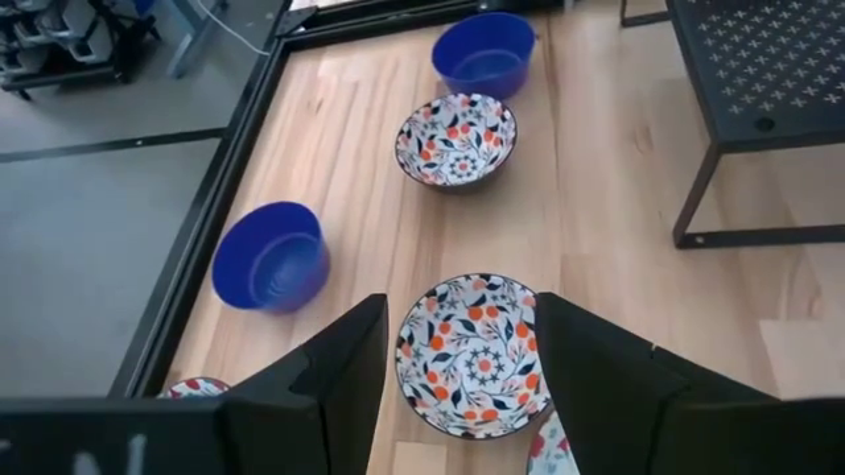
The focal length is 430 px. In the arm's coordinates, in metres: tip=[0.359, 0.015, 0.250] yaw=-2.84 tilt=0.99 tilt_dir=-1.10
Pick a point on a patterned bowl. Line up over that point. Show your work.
Patterned bowl: at (549, 455)
Going straight down, the gripper lands at: (524, 451)
Error right in the picture ≈ 0.015 m
Error up in the picture ≈ 0.000 m
Picture right, in the arm's axes = (cos(yaw), sin(yaw)) = (cos(-2.84), sin(-2.84)) = (-0.955, -0.297)
Picture up, in the arm's axes = (-sin(yaw), cos(yaw)) = (0.297, -0.955)
Move = error right * picture right + error up * picture up = 0.015 * (-0.955, -0.297) + 0.000 * (0.297, -0.955) = (-0.014, -0.004) m
Goal = tip + move = (0.359, 0.015) + (-0.014, -0.004) = (0.345, 0.011) m
Length of the move = sqrt((-0.014)^2 + (-0.004)^2) = 0.015 m
Already lined up (within 0.02 m)? 0.015 < 0.02, so yes
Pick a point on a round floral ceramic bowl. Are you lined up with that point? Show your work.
Round floral ceramic bowl: at (468, 358)
Going straight down, the gripper lands at: (524, 451)
Error right in the picture ≈ -0.039 m
Error up in the picture ≈ 0.078 m
Picture right, in the arm's axes = (cos(yaw), sin(yaw)) = (cos(-2.84), sin(-2.84)) = (-0.955, -0.297)
Picture up, in the arm's axes = (-sin(yaw), cos(yaw)) = (0.297, -0.955)
Move = error right * picture right + error up * picture up = -0.039 * (-0.955, -0.297) + 0.078 * (0.297, -0.955) = (0.060, -0.063) m
Goal = tip + move = (0.359, 0.015) + (0.060, -0.063) = (0.419, -0.048) m
Length of the move = sqrt(0.060^2 + (-0.063)^2) = 0.087 m
Lined up (within 0.02 m)? 0.087 >= 0.02, so no
